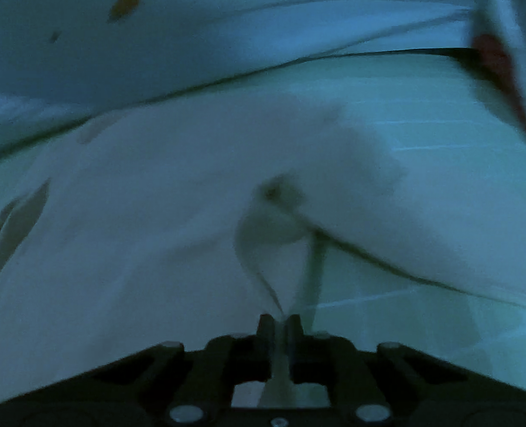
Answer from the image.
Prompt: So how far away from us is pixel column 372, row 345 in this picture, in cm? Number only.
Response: 15.8

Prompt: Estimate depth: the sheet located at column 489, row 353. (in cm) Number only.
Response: 13.8

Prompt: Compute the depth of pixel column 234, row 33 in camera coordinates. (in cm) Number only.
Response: 36.8

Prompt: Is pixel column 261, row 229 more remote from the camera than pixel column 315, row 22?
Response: no

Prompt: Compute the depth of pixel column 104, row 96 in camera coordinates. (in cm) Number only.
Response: 41.7

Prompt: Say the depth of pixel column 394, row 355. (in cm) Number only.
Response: 7.6

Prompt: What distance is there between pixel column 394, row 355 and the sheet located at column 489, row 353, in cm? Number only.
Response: 12.2

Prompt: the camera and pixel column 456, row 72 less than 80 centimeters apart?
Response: yes

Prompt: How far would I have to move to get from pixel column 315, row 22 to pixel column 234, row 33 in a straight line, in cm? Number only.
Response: 10.6

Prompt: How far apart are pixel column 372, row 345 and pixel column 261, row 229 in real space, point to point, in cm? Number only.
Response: 9.6

